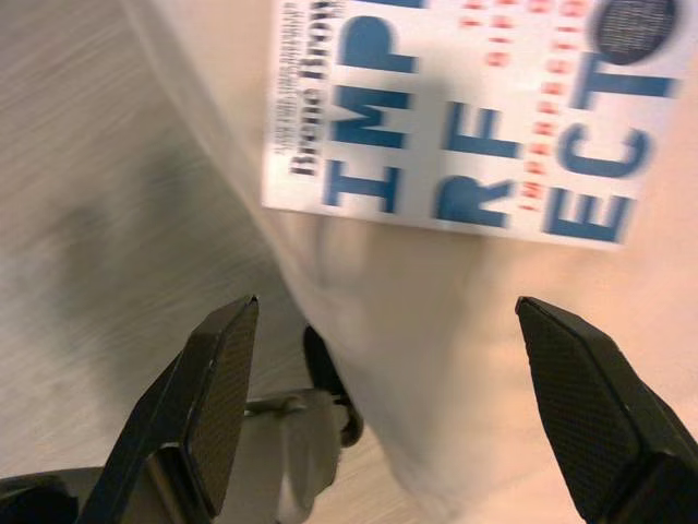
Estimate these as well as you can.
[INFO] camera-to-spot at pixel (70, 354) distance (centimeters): 71.3
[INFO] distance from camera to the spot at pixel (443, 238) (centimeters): 19.1
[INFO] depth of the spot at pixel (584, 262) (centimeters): 19.5
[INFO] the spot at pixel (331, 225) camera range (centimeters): 19.2
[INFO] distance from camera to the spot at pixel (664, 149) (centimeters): 19.2
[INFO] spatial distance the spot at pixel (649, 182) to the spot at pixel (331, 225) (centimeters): 14.2
